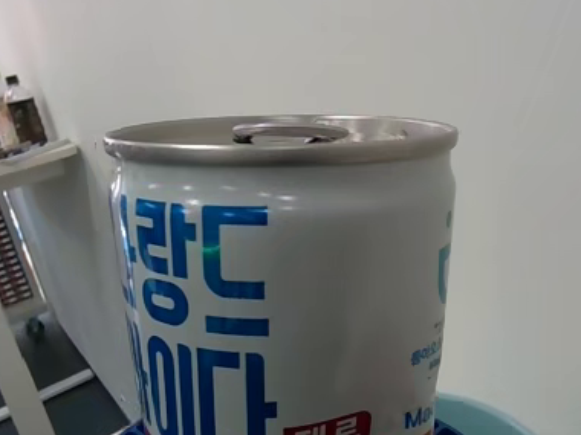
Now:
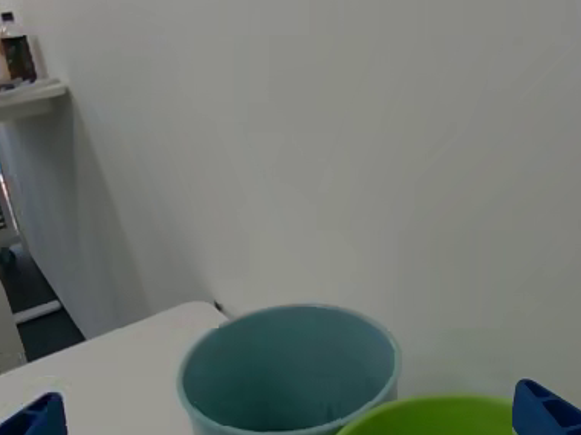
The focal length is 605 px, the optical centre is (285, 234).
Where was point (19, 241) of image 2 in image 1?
[46, 310]
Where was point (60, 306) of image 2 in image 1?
[92, 374]
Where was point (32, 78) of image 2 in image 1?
[42, 141]
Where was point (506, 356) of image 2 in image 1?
out of view
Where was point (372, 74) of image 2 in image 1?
[441, 77]
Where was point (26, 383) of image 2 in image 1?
out of view
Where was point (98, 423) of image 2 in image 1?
out of view
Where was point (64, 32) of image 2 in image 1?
[70, 88]
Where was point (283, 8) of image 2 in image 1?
[314, 15]
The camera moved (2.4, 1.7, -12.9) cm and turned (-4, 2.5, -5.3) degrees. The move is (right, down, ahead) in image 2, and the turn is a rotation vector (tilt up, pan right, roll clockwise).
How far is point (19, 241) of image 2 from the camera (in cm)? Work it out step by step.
Match in image 1: (46, 310)
Lens distortion: small
With the camera's turn undone = (46, 310) rotated by (4, -2.5, 5.3) degrees = (12, 245)
Disparity in x = 12 - 19 = -7 px, too small to triangulate
Depth: about 348.8 cm
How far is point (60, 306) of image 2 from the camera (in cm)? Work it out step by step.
Match in image 1: (92, 374)
Lens distortion: small
With the camera's turn undone = (92, 374) rotated by (4, -2.5, 5.3) degrees = (55, 312)
Disparity in y = 312 - 306 = 6 px, too small to triangulate
Depth: about 281.7 cm
